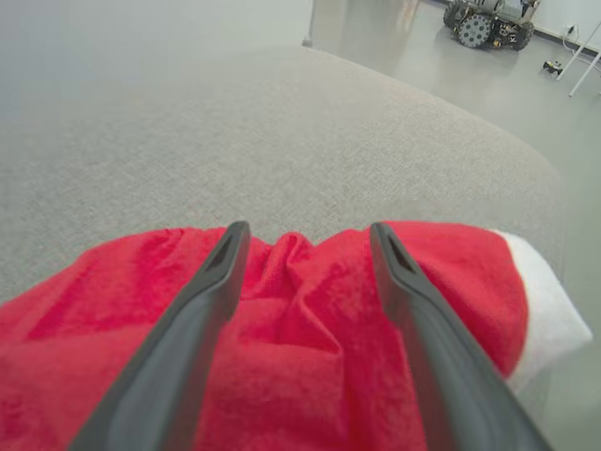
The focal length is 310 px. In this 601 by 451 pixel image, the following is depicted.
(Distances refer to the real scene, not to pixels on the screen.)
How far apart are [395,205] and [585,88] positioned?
8.921ft

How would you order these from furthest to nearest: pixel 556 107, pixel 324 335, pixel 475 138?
pixel 556 107 > pixel 475 138 > pixel 324 335

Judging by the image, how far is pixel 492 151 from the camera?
35.8 cm

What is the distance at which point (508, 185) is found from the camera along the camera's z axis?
0.32m

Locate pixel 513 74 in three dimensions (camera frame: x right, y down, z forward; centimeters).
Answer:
(143.9, -102.3, 199.3)

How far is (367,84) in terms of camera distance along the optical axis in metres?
0.42

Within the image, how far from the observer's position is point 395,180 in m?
0.27

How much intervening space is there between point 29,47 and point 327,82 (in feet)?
1.57

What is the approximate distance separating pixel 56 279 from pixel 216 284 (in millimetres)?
111

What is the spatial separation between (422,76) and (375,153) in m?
1.78

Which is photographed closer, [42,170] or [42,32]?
[42,170]

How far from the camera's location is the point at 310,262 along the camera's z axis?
0.14 metres

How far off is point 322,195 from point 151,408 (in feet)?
0.65

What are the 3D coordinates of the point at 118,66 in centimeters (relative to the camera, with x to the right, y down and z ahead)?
(-35.4, -31.0, 57.9)

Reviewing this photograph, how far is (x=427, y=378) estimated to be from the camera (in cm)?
6.4

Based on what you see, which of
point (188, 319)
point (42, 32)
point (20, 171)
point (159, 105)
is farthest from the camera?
point (42, 32)

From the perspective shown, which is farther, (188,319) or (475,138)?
(475,138)

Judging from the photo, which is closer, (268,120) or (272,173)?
(272,173)

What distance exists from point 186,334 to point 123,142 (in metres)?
0.23

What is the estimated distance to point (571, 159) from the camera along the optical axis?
1.25 m

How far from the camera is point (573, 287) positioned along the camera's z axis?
0.73m

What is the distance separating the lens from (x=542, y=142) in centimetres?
133.3

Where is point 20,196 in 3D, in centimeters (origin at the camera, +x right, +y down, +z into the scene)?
(-17.9, -1.8, 19.1)
